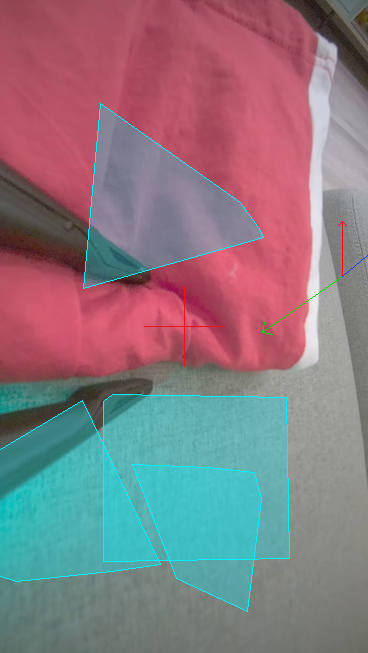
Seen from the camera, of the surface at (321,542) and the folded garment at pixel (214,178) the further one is the surface at (321,542).
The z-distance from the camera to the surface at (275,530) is 12.8cm.
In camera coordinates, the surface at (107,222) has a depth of 9.3cm.
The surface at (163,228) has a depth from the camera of 9.6cm.
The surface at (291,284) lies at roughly 10.6cm from the camera.
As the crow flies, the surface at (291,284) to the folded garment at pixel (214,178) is 5.3cm.
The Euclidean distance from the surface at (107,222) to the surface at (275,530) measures 16.9cm.
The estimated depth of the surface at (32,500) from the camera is 7.9cm.
